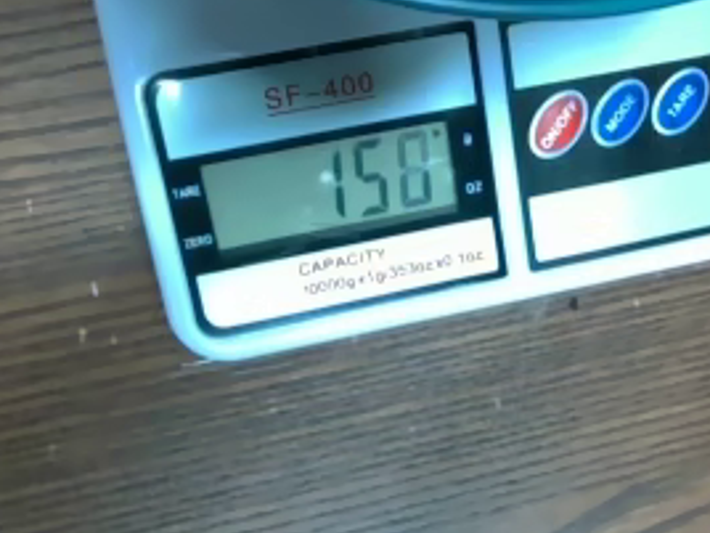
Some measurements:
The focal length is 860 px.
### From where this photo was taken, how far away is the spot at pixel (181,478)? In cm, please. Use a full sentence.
The estimated depth of the spot at pixel (181,478) from the camera is 21 centimeters.

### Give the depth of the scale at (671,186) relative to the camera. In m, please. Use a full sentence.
The scale at (671,186) sits 0.19 meters from the camera.

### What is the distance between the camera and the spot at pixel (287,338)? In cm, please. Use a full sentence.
From the viewpoint of this photo, the spot at pixel (287,338) is 19 centimeters away.

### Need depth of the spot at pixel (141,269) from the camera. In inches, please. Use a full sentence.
The spot at pixel (141,269) lies at roughly 8 inches from the camera.

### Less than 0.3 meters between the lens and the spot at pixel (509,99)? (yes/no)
yes

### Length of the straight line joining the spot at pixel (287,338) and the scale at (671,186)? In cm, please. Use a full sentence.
The distance from the spot at pixel (287,338) to the scale at (671,186) is 9 centimeters.

